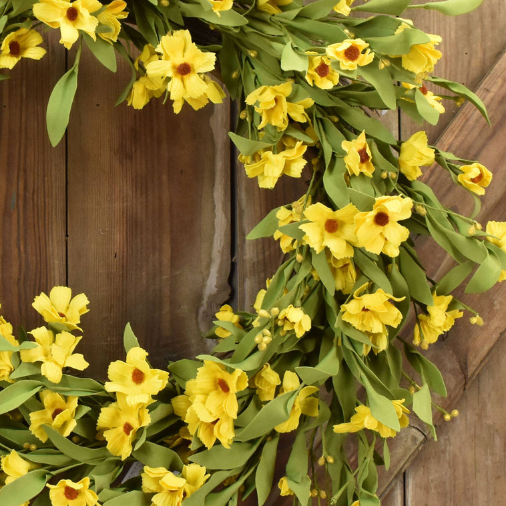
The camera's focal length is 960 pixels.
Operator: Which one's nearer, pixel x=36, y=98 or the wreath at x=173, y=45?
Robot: It's the wreath at x=173, y=45.
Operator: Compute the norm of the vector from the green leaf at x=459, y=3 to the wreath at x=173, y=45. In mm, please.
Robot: The distance is about 200 millimeters.
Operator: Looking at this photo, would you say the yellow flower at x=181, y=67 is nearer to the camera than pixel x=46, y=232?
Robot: Yes
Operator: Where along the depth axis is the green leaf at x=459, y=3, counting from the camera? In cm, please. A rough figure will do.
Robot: The camera is 66 centimeters from the green leaf at x=459, y=3.
